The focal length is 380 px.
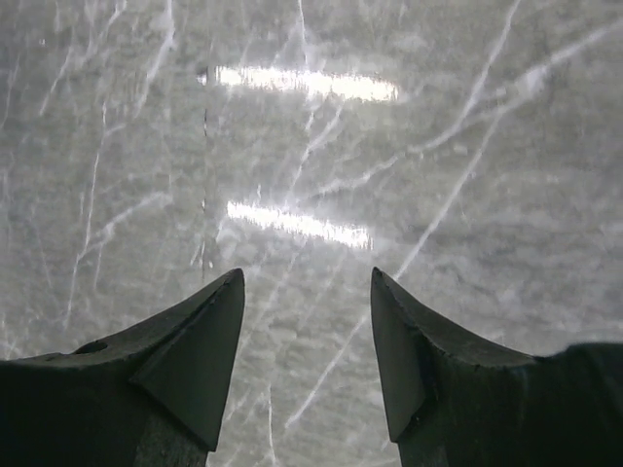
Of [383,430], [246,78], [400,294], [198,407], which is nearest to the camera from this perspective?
[198,407]

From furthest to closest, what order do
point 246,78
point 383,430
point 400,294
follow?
point 383,430, point 246,78, point 400,294

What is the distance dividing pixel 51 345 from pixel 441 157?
0.511 meters

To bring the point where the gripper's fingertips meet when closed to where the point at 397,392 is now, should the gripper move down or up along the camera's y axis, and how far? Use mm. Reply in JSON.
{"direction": "down", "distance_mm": 22}

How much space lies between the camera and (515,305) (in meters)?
0.264

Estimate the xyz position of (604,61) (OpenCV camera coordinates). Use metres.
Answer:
(0.159, -0.095, 0.212)

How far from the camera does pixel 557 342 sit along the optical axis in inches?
10.27

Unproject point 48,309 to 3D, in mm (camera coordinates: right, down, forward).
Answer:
(-327, 94, 456)

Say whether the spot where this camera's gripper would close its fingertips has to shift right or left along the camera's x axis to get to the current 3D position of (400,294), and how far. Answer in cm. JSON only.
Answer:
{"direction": "right", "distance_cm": 2.9}

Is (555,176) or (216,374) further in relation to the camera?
(555,176)

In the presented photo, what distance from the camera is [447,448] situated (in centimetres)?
6.6

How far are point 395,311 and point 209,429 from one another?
61 millimetres

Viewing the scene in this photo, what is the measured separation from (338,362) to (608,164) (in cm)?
24.1

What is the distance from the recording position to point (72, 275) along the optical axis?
1.387ft

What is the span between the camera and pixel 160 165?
1.110 feet

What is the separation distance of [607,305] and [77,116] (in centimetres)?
45.7

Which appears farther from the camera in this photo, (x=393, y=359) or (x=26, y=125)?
(x=26, y=125)

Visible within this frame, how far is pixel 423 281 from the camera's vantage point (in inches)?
11.13

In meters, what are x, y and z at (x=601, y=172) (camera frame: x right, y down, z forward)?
(0.168, -0.035, 0.226)

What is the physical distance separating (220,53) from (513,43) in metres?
0.203

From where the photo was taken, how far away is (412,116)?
0.835 feet

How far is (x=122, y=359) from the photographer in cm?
6.5

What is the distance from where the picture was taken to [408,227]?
27.6 centimetres

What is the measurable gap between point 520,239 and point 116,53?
352mm

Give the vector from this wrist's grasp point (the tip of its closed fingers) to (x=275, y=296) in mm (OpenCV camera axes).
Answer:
(-32, 38, 184)

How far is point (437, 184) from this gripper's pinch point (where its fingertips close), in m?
0.150

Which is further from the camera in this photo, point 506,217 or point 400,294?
point 506,217
